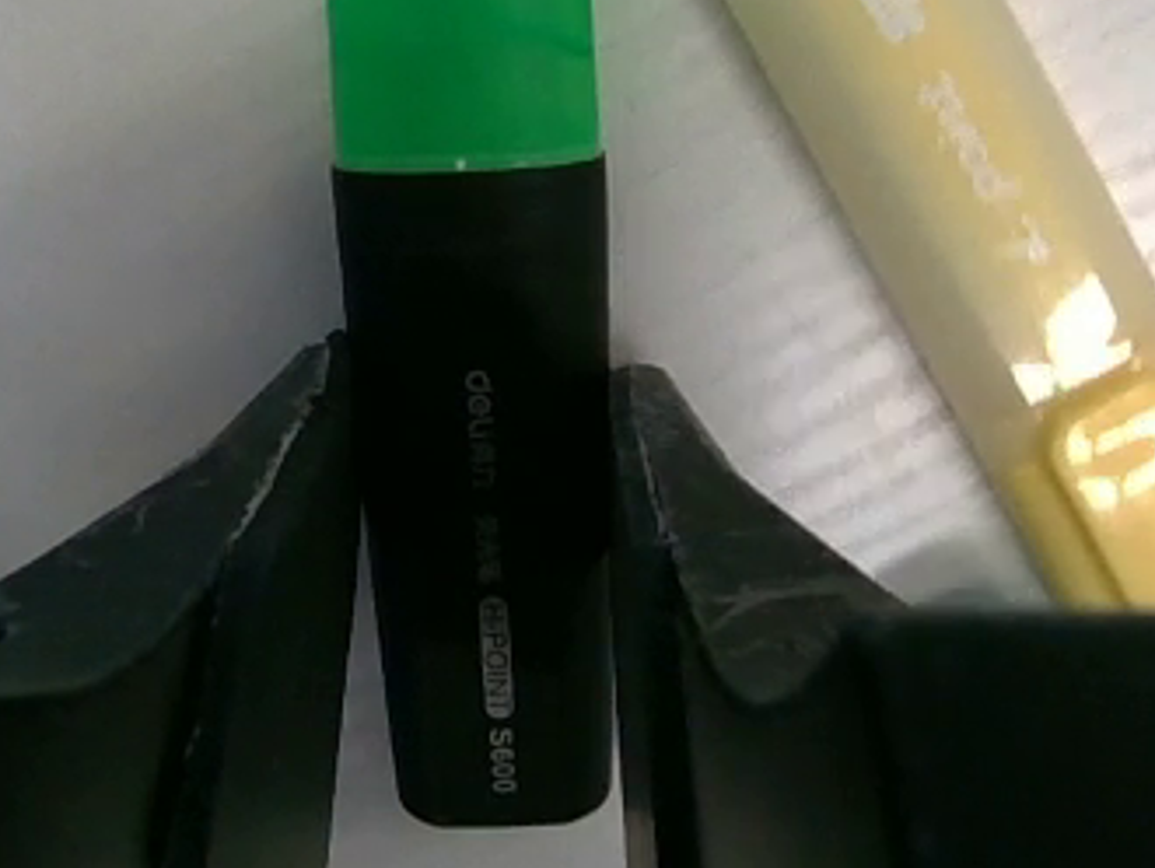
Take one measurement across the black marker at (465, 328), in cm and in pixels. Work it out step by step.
Physical size ≈ 2.6 cm
Endpoints: (351, 334), (606, 322)
Size in pixels = √((606 - 351)² + (334 - 322)²) = 255 px
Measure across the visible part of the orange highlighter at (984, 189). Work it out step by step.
Physical size ≈ 2.4 cm
Endpoints: (866, 253), (1076, 141)
Size in pixels = √((1076 - 866)² + (253 - 141)²) = 238 px
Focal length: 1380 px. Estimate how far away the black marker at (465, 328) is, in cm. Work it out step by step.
Depth = focal length × physical size / size in pixels = 1380 × 2.6 / 255 = 14.1 cm
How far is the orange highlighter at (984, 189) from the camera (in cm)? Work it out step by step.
Depth = focal length × physical size / size in pixels = 1380 × 2.4 / 238 = 13.9 cm
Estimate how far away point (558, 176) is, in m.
0.13
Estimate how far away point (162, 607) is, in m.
0.08
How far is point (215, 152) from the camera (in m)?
0.15
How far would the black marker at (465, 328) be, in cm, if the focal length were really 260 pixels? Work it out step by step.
Depth = focal length × physical size / size in pixels = 260 × 2.6 / 255 = 2.7 cm
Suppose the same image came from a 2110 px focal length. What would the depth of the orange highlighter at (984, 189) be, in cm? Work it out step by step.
Depth = focal length × physical size / size in pixels = 2110 × 2.4 / 238 = 21.3 cm
